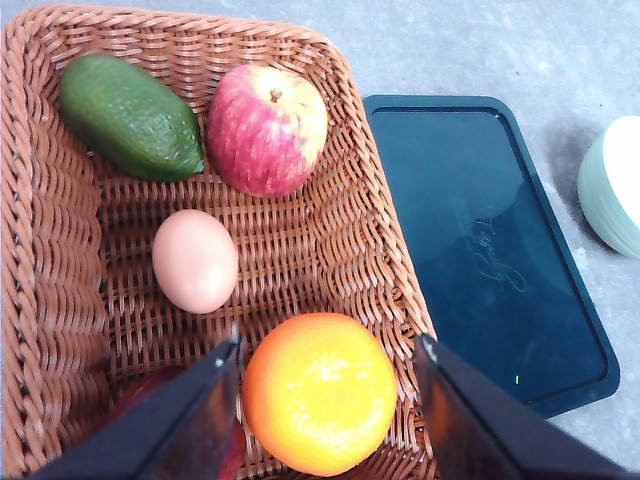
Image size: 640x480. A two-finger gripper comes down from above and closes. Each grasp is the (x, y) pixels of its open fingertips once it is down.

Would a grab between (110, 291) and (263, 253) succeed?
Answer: Yes

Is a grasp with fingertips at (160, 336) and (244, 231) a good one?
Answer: Yes

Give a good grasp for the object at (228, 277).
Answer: [[134, 289], [246, 255]]

